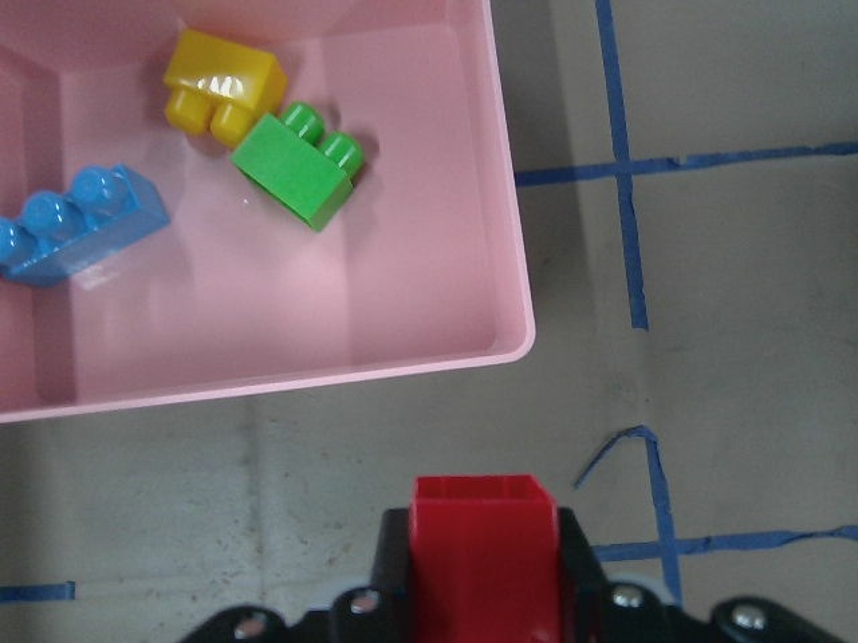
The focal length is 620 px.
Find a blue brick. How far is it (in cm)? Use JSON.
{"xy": [63, 233], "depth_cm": 36.3}
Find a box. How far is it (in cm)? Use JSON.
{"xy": [236, 302], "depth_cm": 40.4}
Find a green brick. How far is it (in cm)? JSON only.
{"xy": [304, 173], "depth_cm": 37.6}
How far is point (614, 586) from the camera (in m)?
0.116
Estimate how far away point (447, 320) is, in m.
0.399
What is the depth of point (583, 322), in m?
0.397
